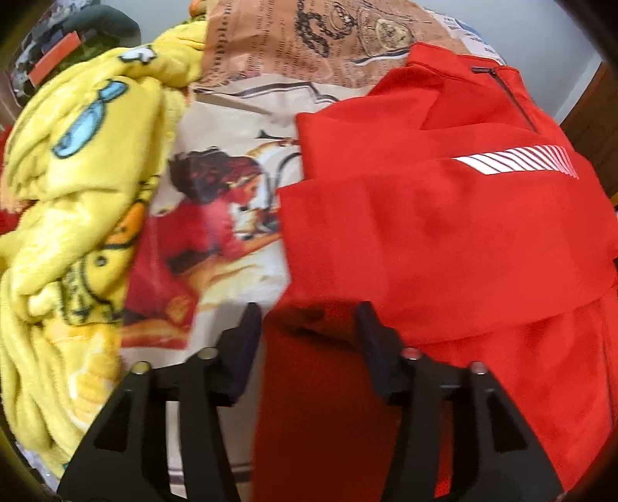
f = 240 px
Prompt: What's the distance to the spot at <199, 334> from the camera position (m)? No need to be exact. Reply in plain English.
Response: The spot at <199, 334> appears at a camera distance of 0.13 m.

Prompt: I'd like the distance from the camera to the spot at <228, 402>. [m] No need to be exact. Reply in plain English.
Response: From the lens, the spot at <228, 402> is about 0.06 m away.

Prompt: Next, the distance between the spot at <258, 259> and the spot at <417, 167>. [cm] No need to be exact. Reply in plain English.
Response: The distance separating the spot at <258, 259> and the spot at <417, 167> is roughly 12 cm.

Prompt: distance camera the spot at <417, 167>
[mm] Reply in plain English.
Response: The camera is separated from the spot at <417, 167> by 142 mm.

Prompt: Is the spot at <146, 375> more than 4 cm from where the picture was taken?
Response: Yes

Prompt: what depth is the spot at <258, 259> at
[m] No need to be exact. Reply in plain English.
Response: From where the picture was taken, the spot at <258, 259> is about 0.15 m away.

